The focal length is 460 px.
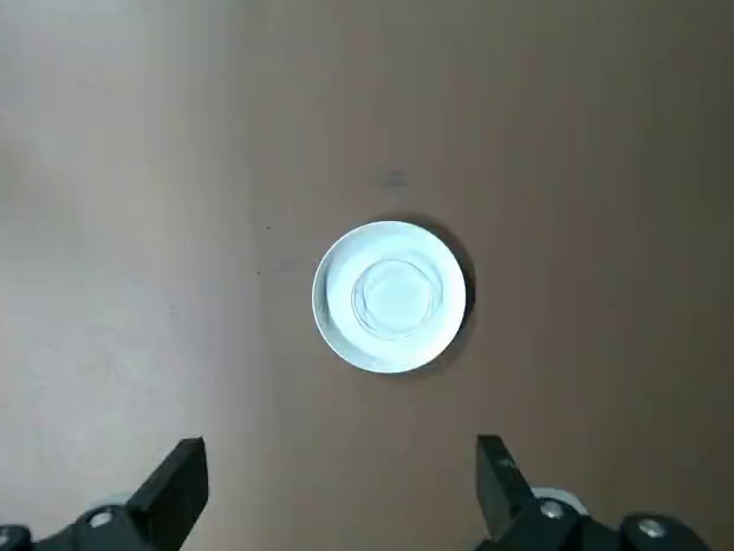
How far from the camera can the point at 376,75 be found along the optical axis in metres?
0.540

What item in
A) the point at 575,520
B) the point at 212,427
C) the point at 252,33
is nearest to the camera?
the point at 575,520

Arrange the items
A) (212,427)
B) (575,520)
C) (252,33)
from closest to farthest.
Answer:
(575,520) → (252,33) → (212,427)

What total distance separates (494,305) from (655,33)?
1.214 ft

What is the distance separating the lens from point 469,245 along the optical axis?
0.561 metres

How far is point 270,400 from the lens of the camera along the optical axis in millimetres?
581

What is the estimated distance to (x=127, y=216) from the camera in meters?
0.557

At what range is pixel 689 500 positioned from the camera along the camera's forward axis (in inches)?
23.07

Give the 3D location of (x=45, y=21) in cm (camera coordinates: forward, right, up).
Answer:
(53.6, -37.4, 29.5)

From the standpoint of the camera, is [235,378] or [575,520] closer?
[575,520]

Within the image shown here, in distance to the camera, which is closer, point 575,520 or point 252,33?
point 575,520

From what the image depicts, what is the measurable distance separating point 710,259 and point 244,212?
57.6 centimetres

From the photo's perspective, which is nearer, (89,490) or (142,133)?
(142,133)

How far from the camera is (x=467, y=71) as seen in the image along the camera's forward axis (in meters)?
0.540

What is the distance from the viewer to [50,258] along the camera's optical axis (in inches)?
22.15

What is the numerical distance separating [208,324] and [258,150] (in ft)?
0.729

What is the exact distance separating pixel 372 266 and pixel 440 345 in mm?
127

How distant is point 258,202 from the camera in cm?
55.6

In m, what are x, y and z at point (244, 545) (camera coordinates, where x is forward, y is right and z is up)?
(0.602, -0.163, -0.359)

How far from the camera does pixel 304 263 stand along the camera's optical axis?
56.3cm

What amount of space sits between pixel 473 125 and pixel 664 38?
24.4 centimetres

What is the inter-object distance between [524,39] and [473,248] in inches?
9.93

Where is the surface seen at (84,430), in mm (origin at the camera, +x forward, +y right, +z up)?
(585, -364, -200)
